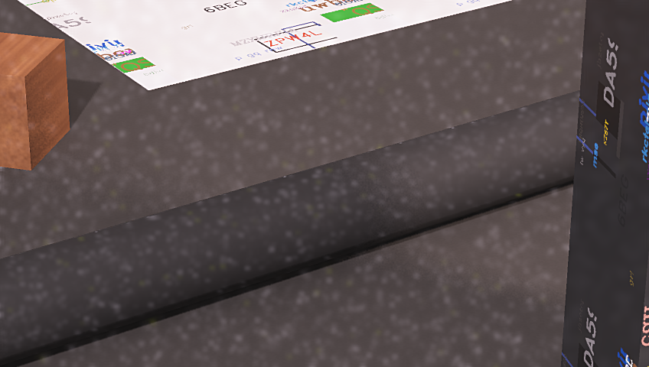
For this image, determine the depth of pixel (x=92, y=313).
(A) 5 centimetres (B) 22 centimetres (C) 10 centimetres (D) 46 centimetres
(D) 46 centimetres
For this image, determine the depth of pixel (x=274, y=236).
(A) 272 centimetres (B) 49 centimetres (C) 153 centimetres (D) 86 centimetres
(B) 49 centimetres
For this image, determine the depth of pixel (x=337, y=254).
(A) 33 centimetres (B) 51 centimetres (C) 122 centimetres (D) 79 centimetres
(B) 51 centimetres
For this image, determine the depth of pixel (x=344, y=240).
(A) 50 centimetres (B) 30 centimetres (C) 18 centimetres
(A) 50 centimetres
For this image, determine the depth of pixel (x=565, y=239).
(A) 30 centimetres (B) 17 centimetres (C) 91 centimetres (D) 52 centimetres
(D) 52 centimetres
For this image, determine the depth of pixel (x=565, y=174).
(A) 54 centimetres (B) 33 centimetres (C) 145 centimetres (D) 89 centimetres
(A) 54 centimetres
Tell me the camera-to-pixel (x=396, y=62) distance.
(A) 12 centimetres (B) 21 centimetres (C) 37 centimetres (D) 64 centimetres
(D) 64 centimetres
